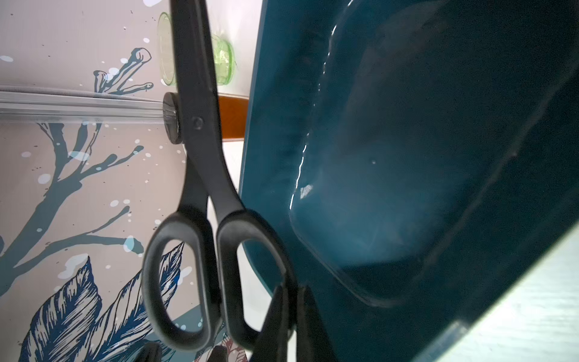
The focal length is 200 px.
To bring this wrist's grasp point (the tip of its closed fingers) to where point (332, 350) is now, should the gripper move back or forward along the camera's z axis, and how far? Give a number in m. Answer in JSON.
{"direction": "back", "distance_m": 0.035}

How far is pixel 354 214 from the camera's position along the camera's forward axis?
0.569 ft

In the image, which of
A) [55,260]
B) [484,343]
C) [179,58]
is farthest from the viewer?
[55,260]

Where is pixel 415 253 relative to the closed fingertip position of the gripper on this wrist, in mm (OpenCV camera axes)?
(88, -3, 47)

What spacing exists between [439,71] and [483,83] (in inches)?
0.89

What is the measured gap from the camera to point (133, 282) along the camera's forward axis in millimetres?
401

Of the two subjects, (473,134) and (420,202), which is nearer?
(473,134)

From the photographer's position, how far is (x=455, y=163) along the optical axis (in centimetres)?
12.0

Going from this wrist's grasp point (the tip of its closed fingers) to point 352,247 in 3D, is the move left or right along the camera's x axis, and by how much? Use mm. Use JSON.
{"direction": "right", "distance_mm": 56}

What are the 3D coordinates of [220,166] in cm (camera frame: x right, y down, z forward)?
(-3.1, -0.6, 9.3)

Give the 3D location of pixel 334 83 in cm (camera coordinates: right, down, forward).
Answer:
(3.9, -7.8, 17.4)

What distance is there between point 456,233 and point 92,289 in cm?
54.1

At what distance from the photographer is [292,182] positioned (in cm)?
21.7

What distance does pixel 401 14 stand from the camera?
0.429ft

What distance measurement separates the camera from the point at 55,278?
1.134ft

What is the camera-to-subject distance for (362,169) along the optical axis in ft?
0.538

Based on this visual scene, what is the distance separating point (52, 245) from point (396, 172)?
0.544 meters

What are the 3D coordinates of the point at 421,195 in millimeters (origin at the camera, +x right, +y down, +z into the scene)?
(89, 10, 135)

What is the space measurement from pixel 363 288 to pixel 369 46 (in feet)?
0.592

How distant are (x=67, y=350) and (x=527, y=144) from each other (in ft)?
1.978

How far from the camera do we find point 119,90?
47.5 cm

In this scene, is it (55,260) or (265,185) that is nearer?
(265,185)

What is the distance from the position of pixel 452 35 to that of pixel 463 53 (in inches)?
0.48

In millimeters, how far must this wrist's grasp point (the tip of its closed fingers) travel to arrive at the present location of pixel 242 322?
29

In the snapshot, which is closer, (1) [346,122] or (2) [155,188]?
(1) [346,122]

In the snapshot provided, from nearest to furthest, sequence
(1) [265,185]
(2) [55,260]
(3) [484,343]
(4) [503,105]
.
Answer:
(4) [503,105] < (3) [484,343] < (1) [265,185] < (2) [55,260]

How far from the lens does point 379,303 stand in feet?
0.532
